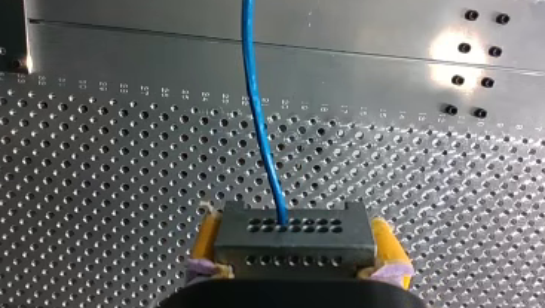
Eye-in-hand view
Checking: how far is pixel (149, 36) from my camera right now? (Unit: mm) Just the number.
435

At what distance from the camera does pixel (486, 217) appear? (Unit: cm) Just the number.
47.9

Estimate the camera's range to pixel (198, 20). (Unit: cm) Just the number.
42.9

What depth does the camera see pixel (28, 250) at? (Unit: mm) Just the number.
505

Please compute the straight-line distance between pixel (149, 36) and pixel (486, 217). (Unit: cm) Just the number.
39.7

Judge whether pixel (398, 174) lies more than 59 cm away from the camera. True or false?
false

